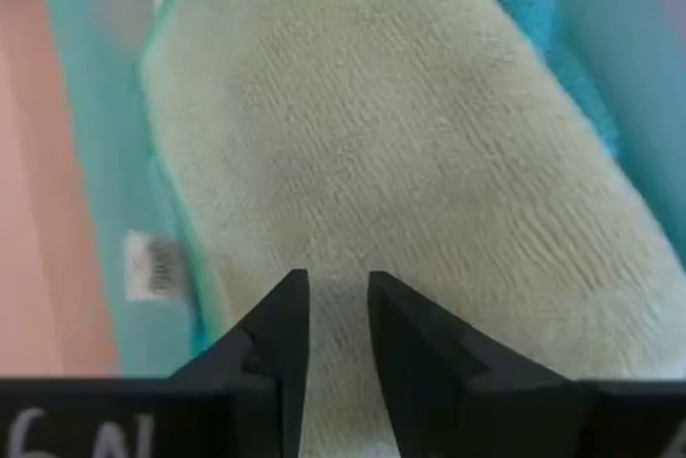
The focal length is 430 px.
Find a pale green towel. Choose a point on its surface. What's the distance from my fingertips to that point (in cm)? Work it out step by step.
Where the fingertips would meet: at (342, 298), depth ≈ 10.9 cm
Pale green towel: at (410, 159), depth ≈ 11.5 cm
Ahead = object depth − fingertip depth = 11.5 − 10.9 = 0.6 cm
Right of the fingertips ≈ 1.9 cm
Down from the fingertips ≈ -3.6 cm
Distance = √(ahead² + right² + down²) = √(0.6² + 1.9² + (-3.6)²) = 4.1 cm
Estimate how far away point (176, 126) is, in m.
0.151
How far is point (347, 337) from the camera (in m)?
0.115
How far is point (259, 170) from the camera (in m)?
0.131
